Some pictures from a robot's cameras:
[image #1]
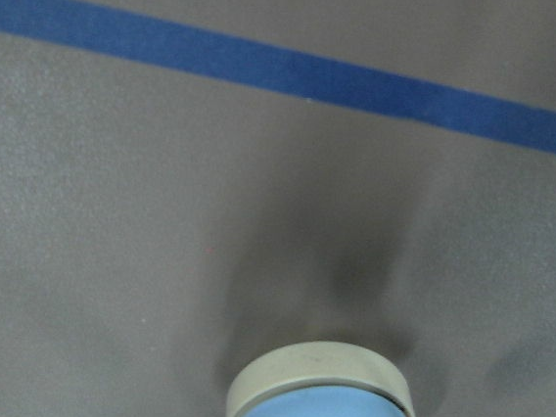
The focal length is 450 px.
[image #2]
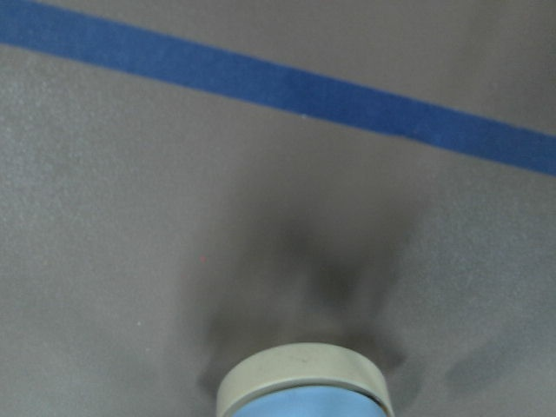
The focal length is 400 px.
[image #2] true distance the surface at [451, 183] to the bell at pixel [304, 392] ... 3.2 in
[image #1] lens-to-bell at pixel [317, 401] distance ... 5.6 in
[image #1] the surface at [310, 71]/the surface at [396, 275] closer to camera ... The surface at [310, 71]
